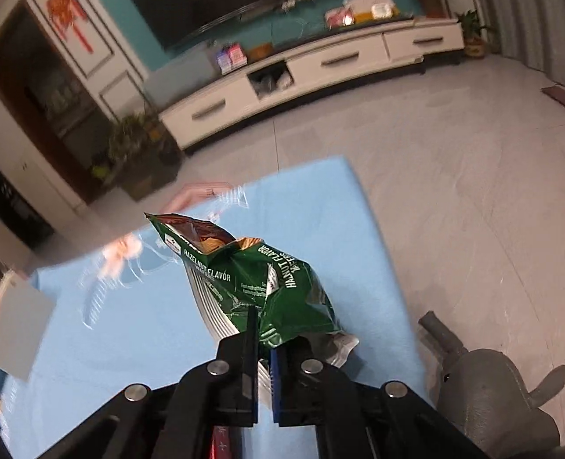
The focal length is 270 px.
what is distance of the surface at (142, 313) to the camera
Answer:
26.2 centimetres.
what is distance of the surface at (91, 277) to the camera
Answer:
37.1 centimetres.
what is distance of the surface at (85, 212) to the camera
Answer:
220.4 centimetres.
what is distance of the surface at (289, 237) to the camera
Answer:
25.0 centimetres.
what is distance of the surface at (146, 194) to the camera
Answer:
160.7 centimetres.
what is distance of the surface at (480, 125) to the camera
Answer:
86.1 centimetres.
